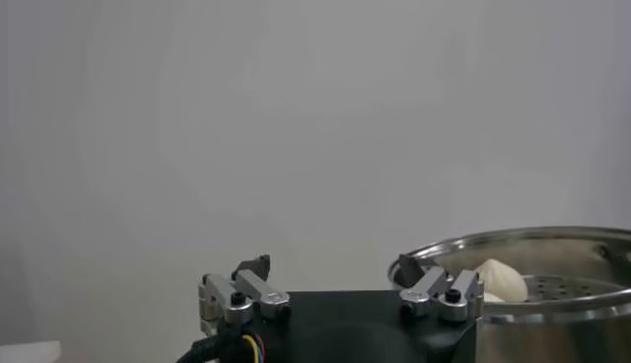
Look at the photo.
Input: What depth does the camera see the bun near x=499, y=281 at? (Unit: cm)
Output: Estimated at 42.7cm.
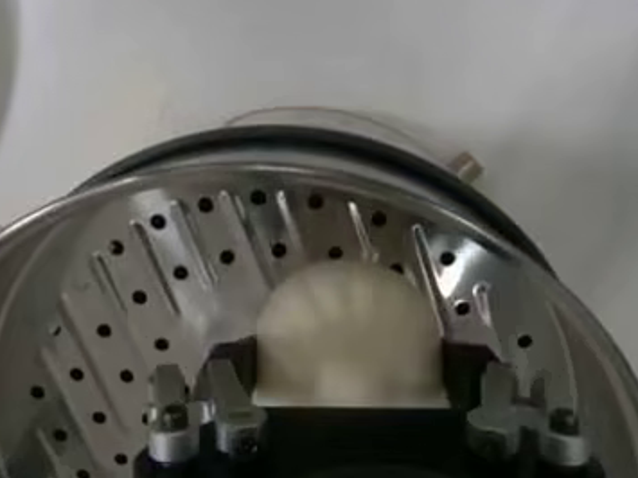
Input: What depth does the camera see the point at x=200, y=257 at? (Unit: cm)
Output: Estimated at 26.4cm.
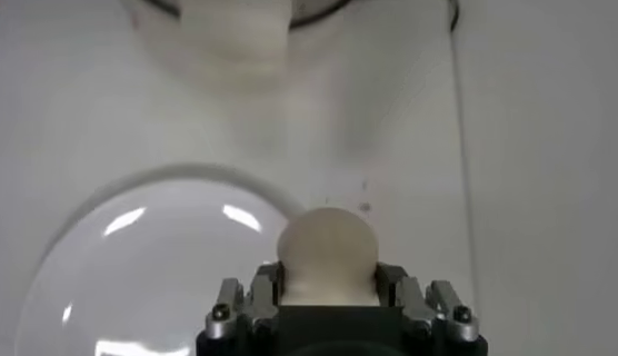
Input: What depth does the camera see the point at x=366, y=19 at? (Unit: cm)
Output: Estimated at 49.6cm.
